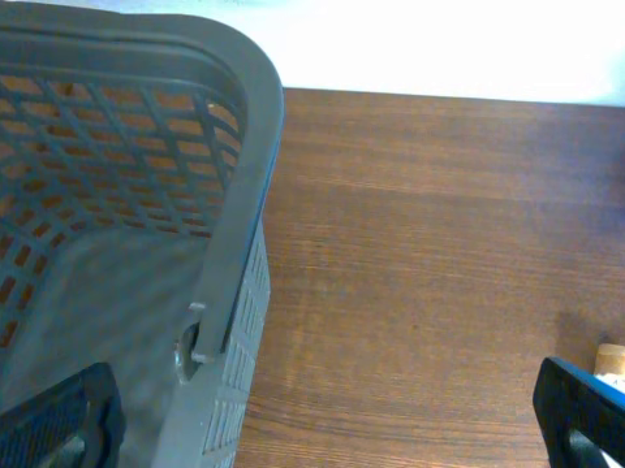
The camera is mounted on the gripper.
Input: Please tell me whether the point at column 336, row 195 or the point at column 70, row 423 is farther from the camera.
Output: point at column 336, row 195
Input: Say the depth of the point at column 327, row 190. Answer in centimetres. Digits only.
Output: 50.6
Input: Please compare the point at column 271, row 425 and the point at column 172, row 420 and say which is nearer to the camera.
Output: point at column 172, row 420
Input: Is the point at column 132, row 412 or is the point at column 159, row 250 the farther one from the camera?
Output: point at column 159, row 250
Input: What is the Euclidean distance between the point at column 327, row 190 and the point at column 271, row 425? Answer in centimetres. Digits only.
Output: 26.3
